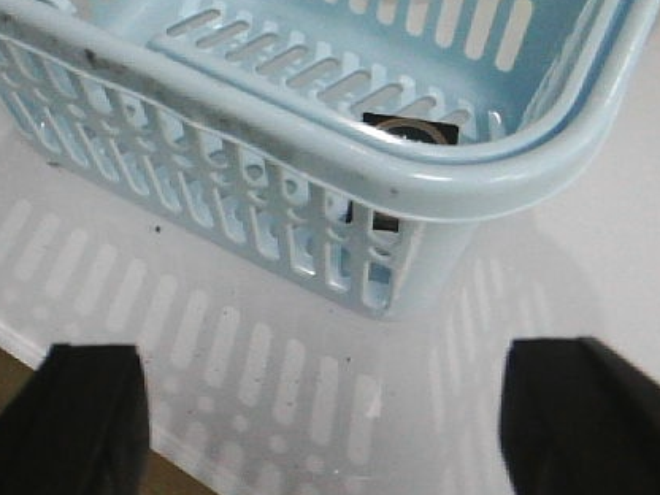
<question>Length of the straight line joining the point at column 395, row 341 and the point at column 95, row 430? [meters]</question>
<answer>0.318 metres</answer>
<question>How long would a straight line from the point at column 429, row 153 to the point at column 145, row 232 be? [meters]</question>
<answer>0.235 metres</answer>
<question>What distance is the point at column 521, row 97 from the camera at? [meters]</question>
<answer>0.450 metres</answer>
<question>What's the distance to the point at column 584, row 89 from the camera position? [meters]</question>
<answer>0.244 metres</answer>
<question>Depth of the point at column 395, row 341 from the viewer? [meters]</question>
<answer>0.401 metres</answer>
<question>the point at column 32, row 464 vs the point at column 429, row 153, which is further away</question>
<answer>the point at column 429, row 153</answer>
